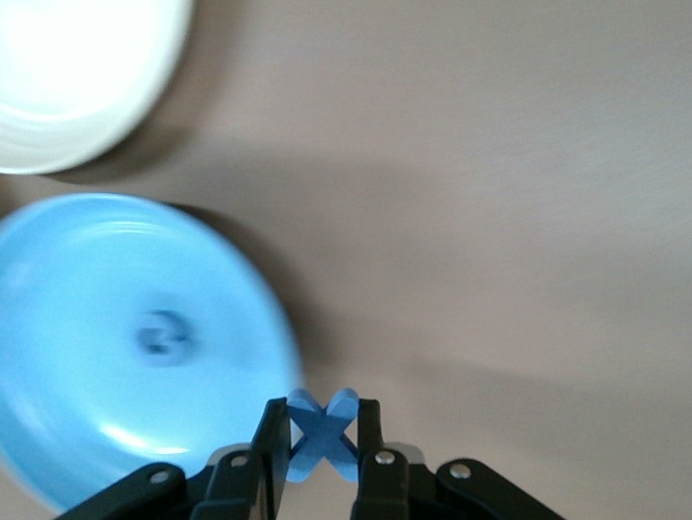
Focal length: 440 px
- Less than 100 mm from the camera: is that where the small blue plus near x=323, y=438 is?
1) No 2) Yes
- 1)
- Less than 300 mm from the camera: is that where the spot at x=648, y=429 is?
1) Yes 2) No
- 1)
- Less than 500 mm from the camera: is that where the spot at x=168, y=89 is?
1) No 2) Yes
- 2)
- Less than 400 mm from the camera: is that where the spot at x=330, y=128 is?
1) No 2) Yes
- 2)
- Less than 100 mm from the camera: is that where the spot at x=655, y=252 is?
1) Yes 2) No
- 2)
- Less than 370 mm from the camera: is that where the spot at x=335, y=296 is?
1) Yes 2) No
- 1)
- How much distance separates the camera from the spot at x=210, y=411?
1) 131 mm 2) 250 mm
- 2)
- Measure the straight-line distance from the spot at x=655, y=252 to the small blue plus near x=323, y=438.
1) 173 mm 2) 259 mm
- 1)
